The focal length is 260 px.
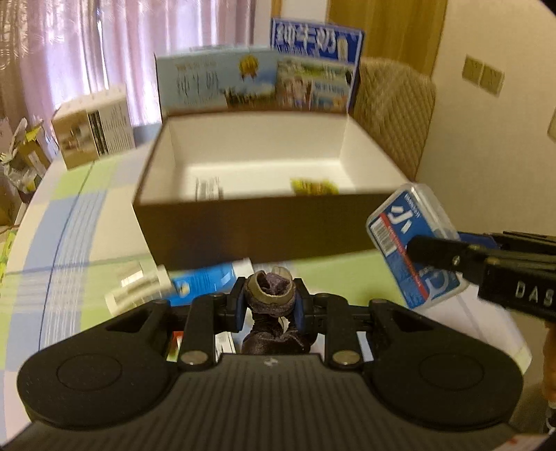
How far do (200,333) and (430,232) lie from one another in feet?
0.480

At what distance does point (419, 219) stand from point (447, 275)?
0.136 ft

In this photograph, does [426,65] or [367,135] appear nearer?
[367,135]

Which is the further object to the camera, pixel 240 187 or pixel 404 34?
pixel 404 34

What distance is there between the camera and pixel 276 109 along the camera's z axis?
1.426 ft

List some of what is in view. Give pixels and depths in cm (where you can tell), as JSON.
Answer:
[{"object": "quilted chair", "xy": [393, 111], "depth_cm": 76.2}, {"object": "small carton", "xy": [94, 132], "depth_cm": 44.1}, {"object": "white hair clip", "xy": [139, 284], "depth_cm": 26.8}, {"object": "blue tube", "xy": [209, 283], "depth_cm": 29.5}, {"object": "brown box", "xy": [264, 229], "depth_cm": 28.7}, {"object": "yellow packet", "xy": [315, 186]}]

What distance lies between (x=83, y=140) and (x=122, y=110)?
0.364ft

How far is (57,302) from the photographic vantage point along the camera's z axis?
25.4 cm

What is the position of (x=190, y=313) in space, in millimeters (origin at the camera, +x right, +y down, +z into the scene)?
(-29, 32, 85)

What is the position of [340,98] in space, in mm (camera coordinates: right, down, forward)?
(176, -315, 592)

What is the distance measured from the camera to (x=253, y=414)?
0.042 meters

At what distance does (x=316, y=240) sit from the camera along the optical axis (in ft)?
1.044

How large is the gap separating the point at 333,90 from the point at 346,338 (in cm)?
64.5

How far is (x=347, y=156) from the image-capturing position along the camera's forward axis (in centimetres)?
48.9

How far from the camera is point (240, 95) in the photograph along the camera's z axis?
0.543 m

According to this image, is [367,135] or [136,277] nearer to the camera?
[136,277]

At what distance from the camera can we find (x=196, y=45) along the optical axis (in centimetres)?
113.7

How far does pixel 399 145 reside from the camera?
0.866 meters
